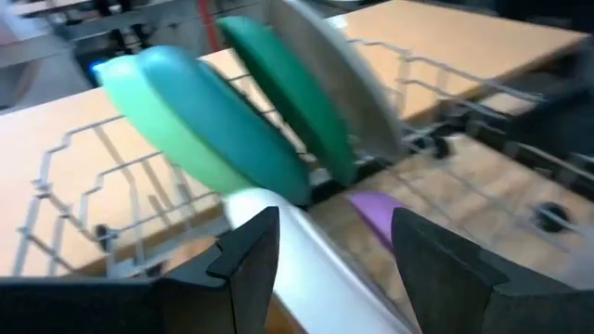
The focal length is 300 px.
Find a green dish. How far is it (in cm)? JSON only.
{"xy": [290, 86], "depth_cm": 26.4}
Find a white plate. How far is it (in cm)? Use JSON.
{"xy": [318, 44], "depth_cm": 29.2}
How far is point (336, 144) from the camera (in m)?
0.291
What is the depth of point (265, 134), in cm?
27.3
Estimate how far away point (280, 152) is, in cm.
28.0
